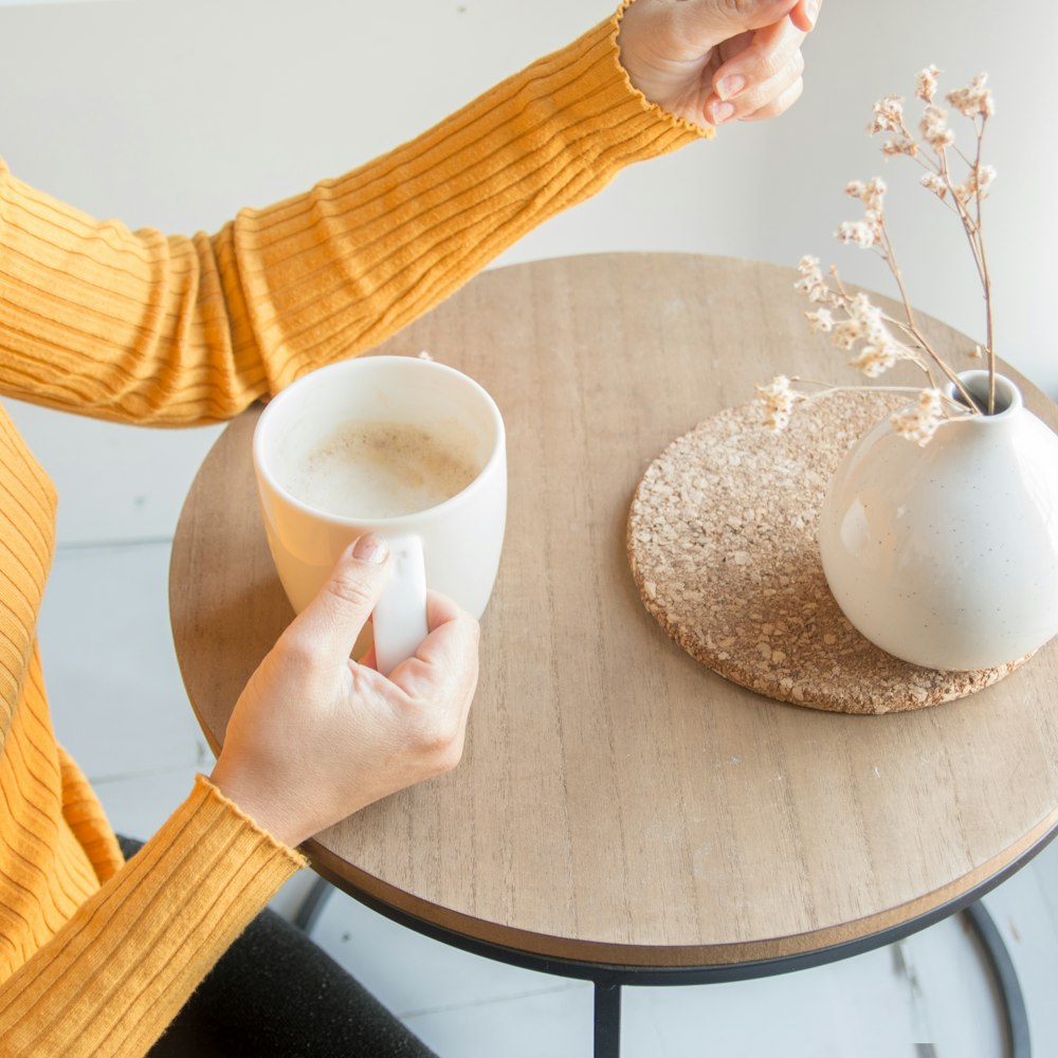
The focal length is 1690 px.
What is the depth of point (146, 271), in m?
0.716
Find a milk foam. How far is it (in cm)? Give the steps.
Pixel: (380, 470)
Edges: (278, 476), (477, 463)
Size in pixels = √((477 - 278)² + (476 - 463)²) = 199 px
Physical size ≈ 7.8 cm
Distance from the camera = focal length × physical size / size in pixels = 1690 × 7.8 / 199 = 66.2 cm
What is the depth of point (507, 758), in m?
0.624
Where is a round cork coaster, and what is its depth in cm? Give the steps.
Pixel: (770, 562)
Edges: (691, 432), (859, 711)
Size in pixels = √((859 - 691)² + (711 - 432)²) = 326 px
Physical size ≈ 12.8 cm
Distance from the camera = focal length × physical size / size in pixels = 1690 × 12.8 / 326 = 66.4 cm
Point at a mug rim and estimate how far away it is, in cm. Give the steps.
Pixel: (356, 366)
Edges: (252, 447), (506, 434)
Size in pixels = √((506 - 252)² + (447 - 434)²) = 254 px
Physical size ≈ 9.3 cm
Distance from the camera = focal length × physical size / size in pixels = 1690 × 9.3 / 254 = 61.9 cm
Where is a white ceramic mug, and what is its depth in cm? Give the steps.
Pixel: (412, 534)
Edges: (333, 365), (424, 634)
Size in pixels = √((424 - 333)² + (634 - 365)²) = 284 px
Physical size ≈ 10.5 cm
Distance from the camera = focal length × physical size / size in pixels = 1690 × 10.5 / 284 = 62.5 cm
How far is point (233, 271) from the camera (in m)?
0.724
